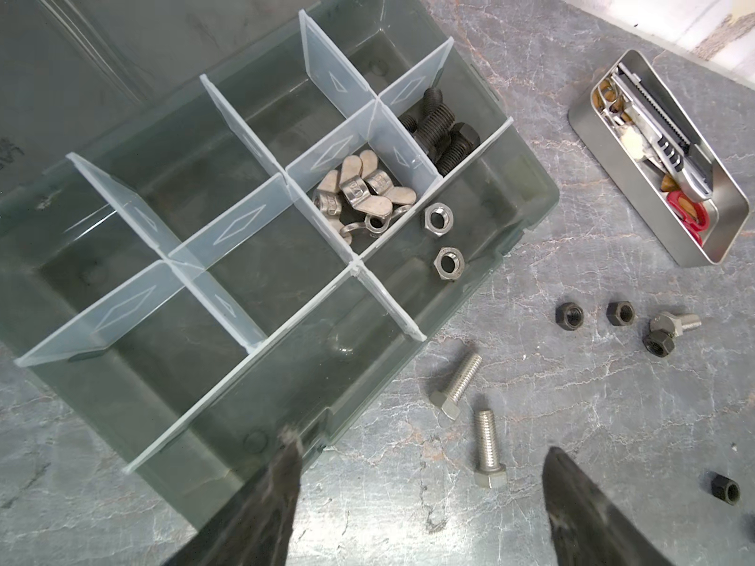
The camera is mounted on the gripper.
What's the approach-axis offset to the organizer box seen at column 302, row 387 from the fingertips?
[A] 0.279 metres
[B] 0.107 metres
[C] 0.173 metres
=> [B]
What's the approach-axis offset to the silver screws from the fingertips?
[A] 0.233 metres
[B] 0.153 metres
[C] 0.100 metres
[D] 0.066 metres
=> [C]
What's the approach-axis offset to the tin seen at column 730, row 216 from the fingertips?
[A] 0.541 metres
[B] 0.259 metres
=> [B]
What's the approach-axis offset to the black nuts from the fingertips?
[A] 0.341 metres
[B] 0.192 metres
=> [B]
For alignment with the silver screws, would you move the gripper left or right?
[A] right
[B] left
=> [A]
gripper axis vs the organizer box: inside 0.045 metres?
[A] No
[B] Yes
=> [A]
left or right for the tin
[A] right
[B] left
=> [A]
My fingers vs the black nuts: how far apart, left to right?
[A] 0.192 metres right
[B] 0.192 metres left
=> [A]
